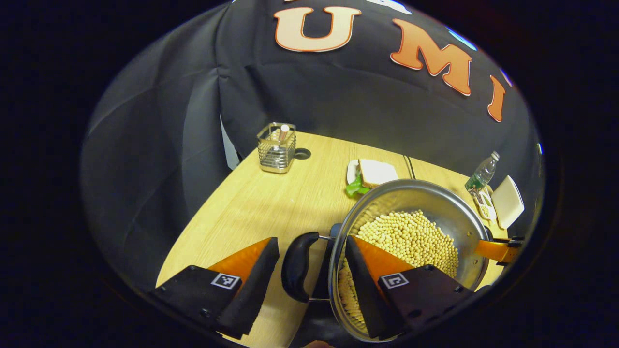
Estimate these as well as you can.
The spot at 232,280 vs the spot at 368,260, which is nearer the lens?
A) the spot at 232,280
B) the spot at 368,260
A
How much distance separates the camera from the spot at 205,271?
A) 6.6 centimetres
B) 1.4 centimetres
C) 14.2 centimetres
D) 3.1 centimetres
A
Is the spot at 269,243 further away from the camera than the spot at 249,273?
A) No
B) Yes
B
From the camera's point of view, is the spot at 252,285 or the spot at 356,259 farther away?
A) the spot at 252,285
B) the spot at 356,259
B
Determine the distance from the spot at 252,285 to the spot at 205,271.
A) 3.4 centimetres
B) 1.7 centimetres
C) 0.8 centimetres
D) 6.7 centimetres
A
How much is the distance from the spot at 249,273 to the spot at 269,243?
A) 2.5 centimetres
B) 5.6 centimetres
B
